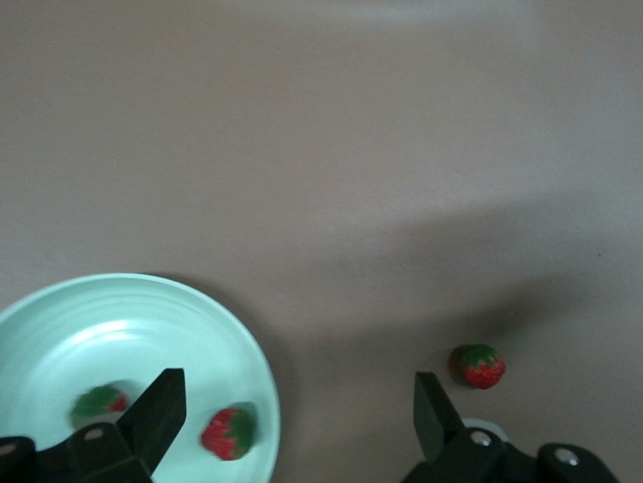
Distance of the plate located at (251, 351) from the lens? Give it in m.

0.257 m.

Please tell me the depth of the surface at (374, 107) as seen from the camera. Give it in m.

0.317 m.

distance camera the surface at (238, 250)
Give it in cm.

28.5 cm.

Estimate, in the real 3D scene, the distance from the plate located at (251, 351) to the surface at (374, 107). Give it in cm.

21.2 cm.

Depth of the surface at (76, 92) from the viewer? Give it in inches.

10.7 in.

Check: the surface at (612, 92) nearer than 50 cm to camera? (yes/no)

Yes.

